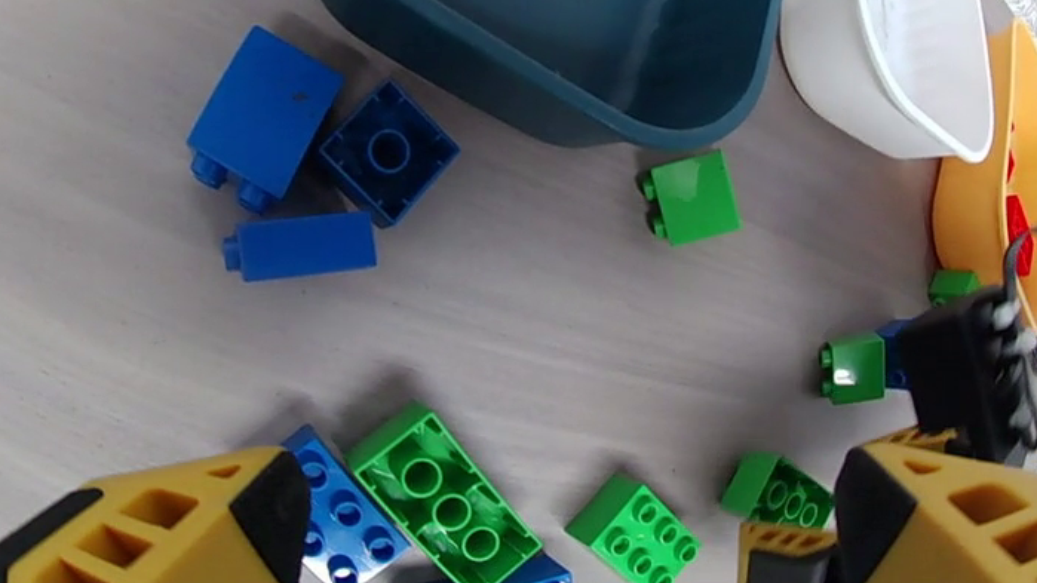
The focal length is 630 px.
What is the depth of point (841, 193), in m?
0.326
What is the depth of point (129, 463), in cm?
14.5
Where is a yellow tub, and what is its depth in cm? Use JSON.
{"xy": [970, 190], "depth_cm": 33.7}
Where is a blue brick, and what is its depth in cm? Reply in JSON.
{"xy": [258, 123], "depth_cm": 15.5}
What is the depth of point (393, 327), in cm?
19.6
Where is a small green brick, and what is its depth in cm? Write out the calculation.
Location: (690, 193)
Edge pixels: (679, 160), (699, 239)
Size in the image = √((699 − 679)² + (239 − 160)²) = 81 px
Physical size ≈ 3.2 cm
Distance from the camera = focal length × physical size / size in the image = 630 × 3.2 / 81 = 24.9 cm
